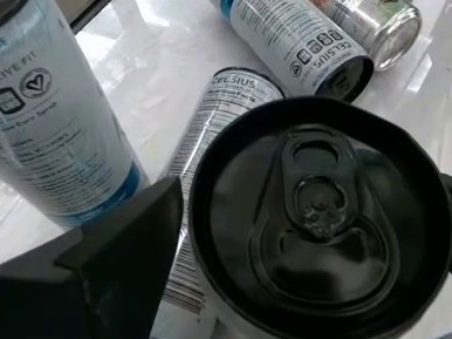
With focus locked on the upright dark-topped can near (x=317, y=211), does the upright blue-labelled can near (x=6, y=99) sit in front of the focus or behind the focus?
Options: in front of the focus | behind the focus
behind the focus
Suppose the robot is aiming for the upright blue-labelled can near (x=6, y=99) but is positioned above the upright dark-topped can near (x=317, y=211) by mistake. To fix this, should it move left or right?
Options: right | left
left
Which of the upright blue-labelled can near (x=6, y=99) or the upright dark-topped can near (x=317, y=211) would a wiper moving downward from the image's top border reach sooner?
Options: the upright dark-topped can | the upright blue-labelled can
the upright blue-labelled can
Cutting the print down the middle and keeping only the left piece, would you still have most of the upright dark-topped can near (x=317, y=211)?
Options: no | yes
no
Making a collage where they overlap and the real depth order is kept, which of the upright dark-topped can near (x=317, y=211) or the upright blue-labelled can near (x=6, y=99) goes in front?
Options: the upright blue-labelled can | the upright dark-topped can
the upright dark-topped can
